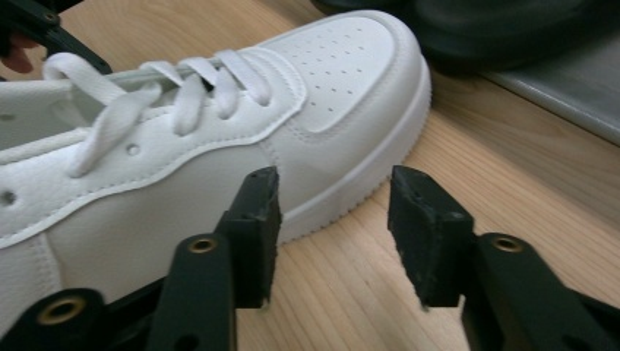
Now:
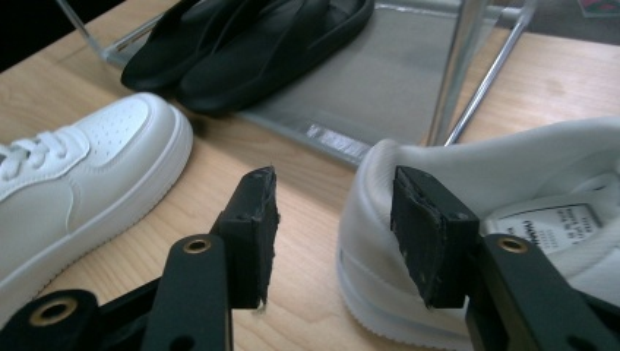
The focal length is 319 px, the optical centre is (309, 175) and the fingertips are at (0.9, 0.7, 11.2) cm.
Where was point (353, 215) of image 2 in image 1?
out of view
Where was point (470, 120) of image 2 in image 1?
out of view
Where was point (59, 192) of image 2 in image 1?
[251, 166]
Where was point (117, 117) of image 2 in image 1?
[339, 46]
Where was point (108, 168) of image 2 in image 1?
[328, 138]
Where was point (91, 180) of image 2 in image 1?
[300, 154]
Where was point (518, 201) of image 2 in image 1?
out of view
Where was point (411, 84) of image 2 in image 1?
out of view
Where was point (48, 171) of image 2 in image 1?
[242, 129]
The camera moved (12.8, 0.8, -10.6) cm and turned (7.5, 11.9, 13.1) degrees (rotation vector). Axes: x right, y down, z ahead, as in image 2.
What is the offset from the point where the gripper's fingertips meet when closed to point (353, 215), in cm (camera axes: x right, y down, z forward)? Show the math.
Same point in image 1: out of view, so can't triangulate
Estimated depth ≈ 14.1 cm
Right of the camera = (x − centre x) × depth ÷ focal length = (353 − 309) × 14.1 ÷ 319 = 1.9 cm
Down from the camera = (y − centre y) × depth ÷ focal length = (215 − 175) × 14.1 ÷ 319 = 1.8 cm
Offset = (right, down, depth) − fingertips = (1.9, 1.8, 14.1) − (0.9, 0.7, 11.2) = (1.0, 1.1, 2.9) cm
Would closing now pinch that exact spot? no
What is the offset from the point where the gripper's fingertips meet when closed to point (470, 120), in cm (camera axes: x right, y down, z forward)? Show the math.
Same point in image 1: out of view, so can't triangulate
Estimated depth ≈ 27.2 cm
Right of the camera = (x − centre x) × depth ÷ focal length = (470 − 309) × 27.2 ÷ 319 = 13.7 cm
Down from the camera = (y − centre y) × depth ÷ focal length = (120 − 175) × 27.2 ÷ 319 = -4.7 cm
Offset = (right, down, depth) − fingertips = (13.7, -4.7, 27.2) − (0.9, 0.7, 11.2) = (12.8, -5.4, 16.0) cm
Would closing now pinch that exact spot? no
